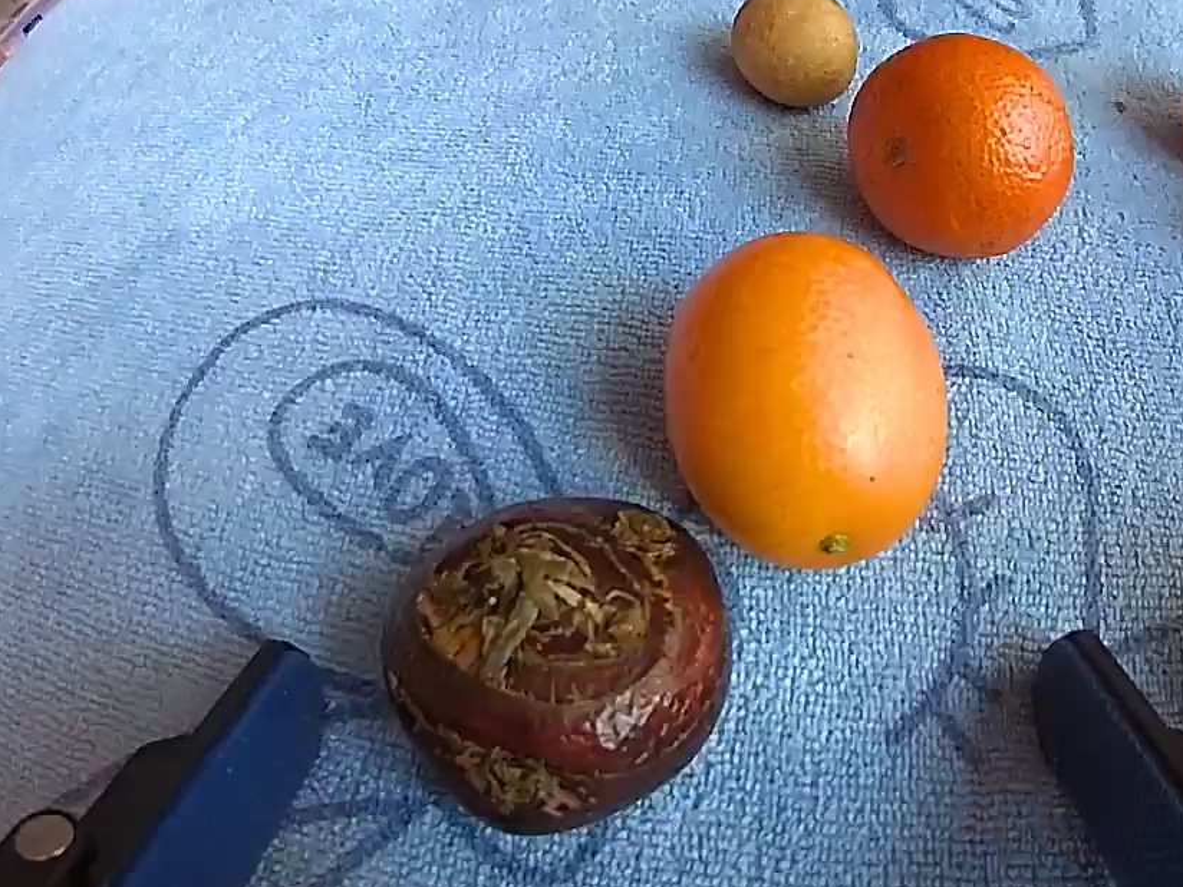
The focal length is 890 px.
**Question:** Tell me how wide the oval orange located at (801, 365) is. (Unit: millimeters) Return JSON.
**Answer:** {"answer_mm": 35}

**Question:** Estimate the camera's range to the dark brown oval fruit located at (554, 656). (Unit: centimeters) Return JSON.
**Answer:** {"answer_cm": 9.0}

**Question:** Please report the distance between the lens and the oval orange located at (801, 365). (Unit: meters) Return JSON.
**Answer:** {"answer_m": 0.102}

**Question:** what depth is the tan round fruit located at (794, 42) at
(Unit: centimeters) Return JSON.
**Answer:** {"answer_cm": 16.3}

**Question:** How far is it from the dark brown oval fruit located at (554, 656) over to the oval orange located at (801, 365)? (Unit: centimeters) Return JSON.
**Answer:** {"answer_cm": 4.3}

